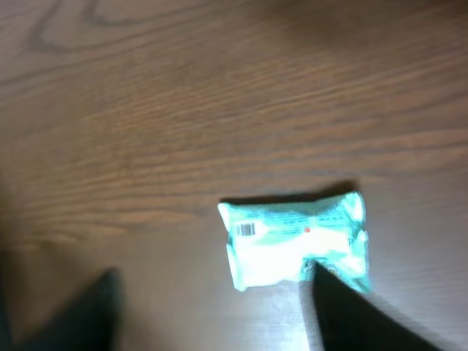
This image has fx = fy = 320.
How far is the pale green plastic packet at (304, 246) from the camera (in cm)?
29.5
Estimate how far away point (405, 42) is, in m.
0.26
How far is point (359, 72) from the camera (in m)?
0.28
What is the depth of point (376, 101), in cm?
27.3
